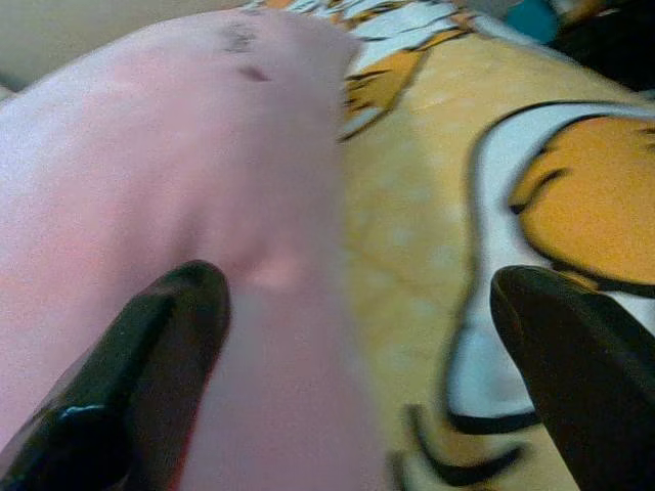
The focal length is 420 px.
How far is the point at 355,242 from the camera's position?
0.707ft

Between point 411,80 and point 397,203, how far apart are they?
0.154 metres

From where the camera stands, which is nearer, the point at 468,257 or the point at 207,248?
the point at 207,248

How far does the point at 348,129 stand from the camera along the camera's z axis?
0.302m

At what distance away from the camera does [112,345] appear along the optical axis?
66 millimetres

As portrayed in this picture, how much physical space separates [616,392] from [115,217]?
0.419 ft

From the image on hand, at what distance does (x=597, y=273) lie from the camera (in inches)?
6.35

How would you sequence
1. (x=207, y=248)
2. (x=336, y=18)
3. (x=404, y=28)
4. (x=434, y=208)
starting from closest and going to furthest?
(x=207, y=248) → (x=434, y=208) → (x=404, y=28) → (x=336, y=18)

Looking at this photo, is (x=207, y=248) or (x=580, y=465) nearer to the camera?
(x=580, y=465)

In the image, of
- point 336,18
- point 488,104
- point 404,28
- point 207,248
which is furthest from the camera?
point 336,18

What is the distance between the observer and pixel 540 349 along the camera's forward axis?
0.275 feet

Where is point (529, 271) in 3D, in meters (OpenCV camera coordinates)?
(0.045, 0.006, 0.092)

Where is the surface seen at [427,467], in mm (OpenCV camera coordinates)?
(33, 74, 137)

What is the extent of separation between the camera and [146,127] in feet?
0.538

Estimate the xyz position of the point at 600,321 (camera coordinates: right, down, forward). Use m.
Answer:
(0.046, 0.013, 0.070)

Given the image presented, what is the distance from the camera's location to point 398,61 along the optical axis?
0.369 meters

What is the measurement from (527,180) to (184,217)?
0.546 feet

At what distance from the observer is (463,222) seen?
0.671 ft

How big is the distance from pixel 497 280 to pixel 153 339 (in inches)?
3.07

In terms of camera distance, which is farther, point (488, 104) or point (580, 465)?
point (488, 104)

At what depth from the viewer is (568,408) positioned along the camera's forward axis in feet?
0.248

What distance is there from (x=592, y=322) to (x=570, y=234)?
0.124m
